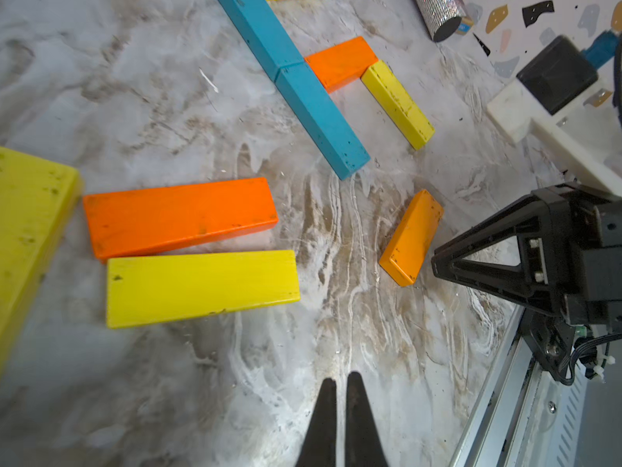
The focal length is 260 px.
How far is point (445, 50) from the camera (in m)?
0.377
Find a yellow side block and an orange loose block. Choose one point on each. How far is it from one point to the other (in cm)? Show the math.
Yellow side block: at (398, 103), depth: about 25.7 cm
Orange loose block: at (181, 216), depth: about 13.5 cm
Offset in the image plane: about 18.1 cm
Depth offset = 25.7 - 13.5 = 12.2 cm
Total distance = sqrt(offset in the image plane^2 + depth offset^2) = sqrt(18.1^2 + 12.2^2) = 21.8 cm
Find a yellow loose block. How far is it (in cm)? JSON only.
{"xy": [202, 287], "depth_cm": 13.0}
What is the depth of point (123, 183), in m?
0.138
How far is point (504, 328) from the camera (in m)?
0.267
